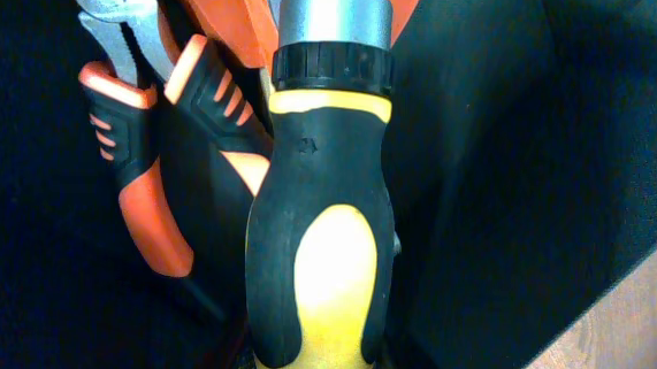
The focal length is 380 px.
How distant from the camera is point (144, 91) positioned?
0.10 meters

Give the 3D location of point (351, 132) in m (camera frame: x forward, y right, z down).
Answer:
(0.073, 0.004, -0.010)

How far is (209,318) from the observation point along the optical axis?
0.13m

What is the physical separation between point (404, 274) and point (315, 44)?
0.11 meters

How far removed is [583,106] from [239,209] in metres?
0.13

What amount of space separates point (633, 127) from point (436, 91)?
6.6 cm

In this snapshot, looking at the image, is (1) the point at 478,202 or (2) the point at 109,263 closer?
(2) the point at 109,263

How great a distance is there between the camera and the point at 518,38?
0.498ft

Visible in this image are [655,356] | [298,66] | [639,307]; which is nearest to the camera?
[298,66]

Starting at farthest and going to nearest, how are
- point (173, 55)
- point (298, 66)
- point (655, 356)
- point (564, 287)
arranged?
point (655, 356), point (564, 287), point (173, 55), point (298, 66)

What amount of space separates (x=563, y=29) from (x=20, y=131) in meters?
0.19

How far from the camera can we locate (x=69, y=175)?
108 millimetres

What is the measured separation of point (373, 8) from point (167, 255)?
0.306 ft

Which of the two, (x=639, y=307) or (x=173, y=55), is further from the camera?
(x=639, y=307)

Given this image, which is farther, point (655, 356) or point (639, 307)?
point (655, 356)

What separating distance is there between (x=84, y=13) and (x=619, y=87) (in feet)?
0.56

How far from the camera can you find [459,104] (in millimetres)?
158

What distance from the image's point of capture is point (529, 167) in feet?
0.47

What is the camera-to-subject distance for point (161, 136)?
0.11m

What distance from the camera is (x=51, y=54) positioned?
0.10m

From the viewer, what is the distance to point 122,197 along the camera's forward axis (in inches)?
4.17

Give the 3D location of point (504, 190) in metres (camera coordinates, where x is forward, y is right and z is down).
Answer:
(0.145, 0.068, 0.002)

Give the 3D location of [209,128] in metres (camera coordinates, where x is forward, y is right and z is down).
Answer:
(0.102, -0.033, -0.015)
